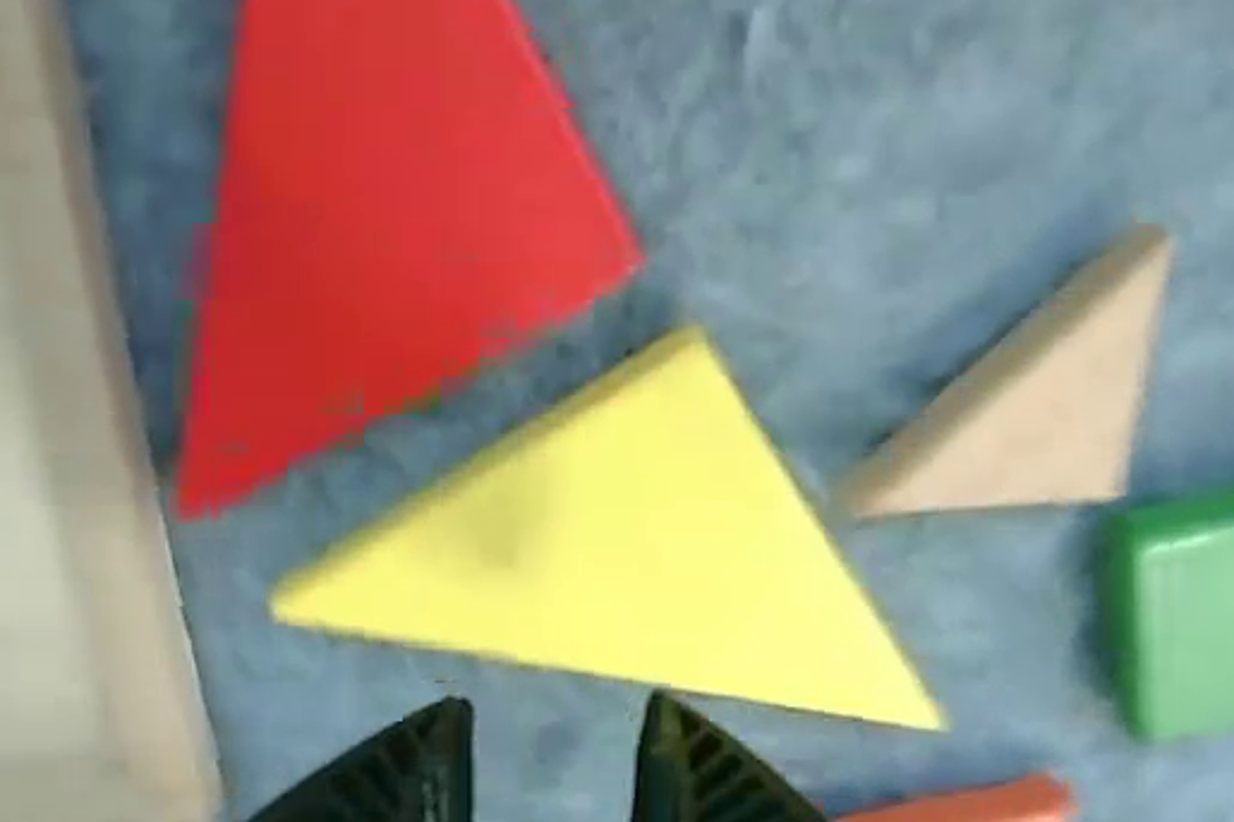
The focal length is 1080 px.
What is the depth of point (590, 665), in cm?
15.1
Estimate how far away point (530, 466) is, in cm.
13.8
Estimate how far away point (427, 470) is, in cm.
14.8
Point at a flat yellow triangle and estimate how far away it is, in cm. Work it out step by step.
Position in the image: (626, 542)
Edge pixels: (604, 675), (660, 340)
Span in pixels = sqrt((660 - 604)**2 + (675 - 340)**2) = 340 px
Real span ~ 4.8 cm
Distance = focal length * real span / span in pixels = 1080 * 4.8 / 340 = 15.2 cm
